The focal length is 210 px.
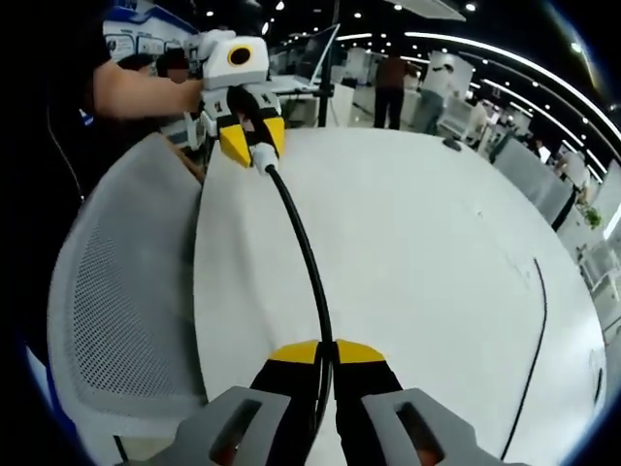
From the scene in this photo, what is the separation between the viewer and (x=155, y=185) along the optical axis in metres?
0.248

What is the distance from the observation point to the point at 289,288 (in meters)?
0.243

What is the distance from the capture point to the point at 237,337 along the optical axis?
0.197 meters

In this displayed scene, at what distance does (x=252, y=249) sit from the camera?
0.279 meters

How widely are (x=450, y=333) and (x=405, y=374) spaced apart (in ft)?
0.285

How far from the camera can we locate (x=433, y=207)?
0.381 meters

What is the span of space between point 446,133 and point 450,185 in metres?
2.788

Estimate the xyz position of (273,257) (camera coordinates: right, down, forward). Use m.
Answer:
(-0.061, 0.022, 0.272)

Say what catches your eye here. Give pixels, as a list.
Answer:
- black cable (307, 254)
- white cable gland (258, 155)
- mesh chair (116, 302)

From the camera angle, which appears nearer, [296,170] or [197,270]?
[197,270]

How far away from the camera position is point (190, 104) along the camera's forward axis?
22.6cm

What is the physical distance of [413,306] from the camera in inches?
9.28

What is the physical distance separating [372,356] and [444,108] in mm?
3648

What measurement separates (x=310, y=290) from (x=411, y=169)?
0.437 m

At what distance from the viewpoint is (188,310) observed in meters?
0.229

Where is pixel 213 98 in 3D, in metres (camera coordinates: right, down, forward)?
(-0.117, -0.160, 0.167)

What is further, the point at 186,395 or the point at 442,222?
the point at 442,222

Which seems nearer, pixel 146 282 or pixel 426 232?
pixel 146 282
